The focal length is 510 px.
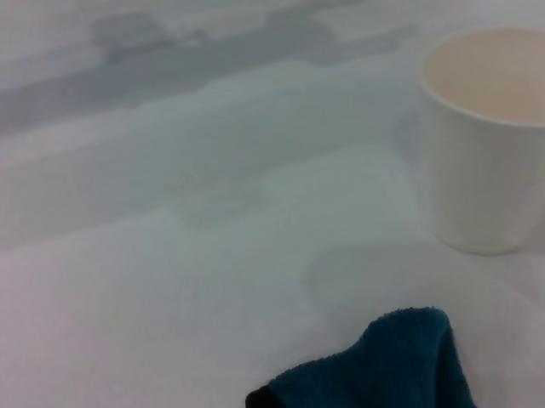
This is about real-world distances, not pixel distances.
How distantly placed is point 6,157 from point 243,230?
0.547 feet

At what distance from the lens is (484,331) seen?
0.228m

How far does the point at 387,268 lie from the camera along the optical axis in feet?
0.830

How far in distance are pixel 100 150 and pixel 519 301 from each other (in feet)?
0.825

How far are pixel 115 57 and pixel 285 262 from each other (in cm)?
23.7

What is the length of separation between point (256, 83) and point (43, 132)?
0.145 m

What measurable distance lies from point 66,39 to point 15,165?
148mm

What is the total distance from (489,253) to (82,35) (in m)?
0.353

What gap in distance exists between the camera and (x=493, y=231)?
0.241 m

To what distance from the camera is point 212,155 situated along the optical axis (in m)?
0.316

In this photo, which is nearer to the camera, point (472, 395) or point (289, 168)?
point (472, 395)

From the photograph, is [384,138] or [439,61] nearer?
[439,61]

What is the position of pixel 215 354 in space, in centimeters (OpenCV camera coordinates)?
(-2.8, 6.6, 22.9)

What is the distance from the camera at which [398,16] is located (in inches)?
15.96

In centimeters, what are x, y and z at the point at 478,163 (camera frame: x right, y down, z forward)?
(8.1, -1.7, 21.0)

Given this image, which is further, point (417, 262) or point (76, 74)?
point (76, 74)

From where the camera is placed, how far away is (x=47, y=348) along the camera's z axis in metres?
0.236

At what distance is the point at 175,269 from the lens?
26.1 cm

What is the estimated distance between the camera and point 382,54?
37.4 cm

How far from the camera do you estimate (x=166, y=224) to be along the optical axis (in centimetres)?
28.1

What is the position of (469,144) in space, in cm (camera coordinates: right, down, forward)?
(7.6, -2.4, 20.5)
